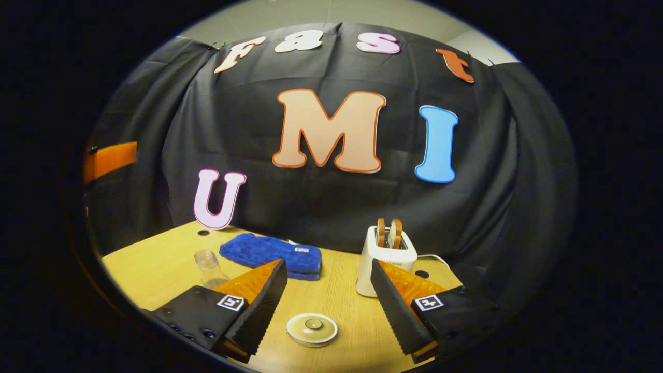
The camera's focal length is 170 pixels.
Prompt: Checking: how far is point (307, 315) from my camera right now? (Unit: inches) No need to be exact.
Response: Around 10 inches

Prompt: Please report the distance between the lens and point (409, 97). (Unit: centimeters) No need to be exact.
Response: Around 47 centimeters

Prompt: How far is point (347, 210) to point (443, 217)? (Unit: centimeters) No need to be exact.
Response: Around 36 centimeters

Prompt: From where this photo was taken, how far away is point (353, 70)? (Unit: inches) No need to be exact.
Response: Around 18 inches

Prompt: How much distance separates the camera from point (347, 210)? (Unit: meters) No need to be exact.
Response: Around 0.59 meters

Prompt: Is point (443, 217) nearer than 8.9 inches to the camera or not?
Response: No

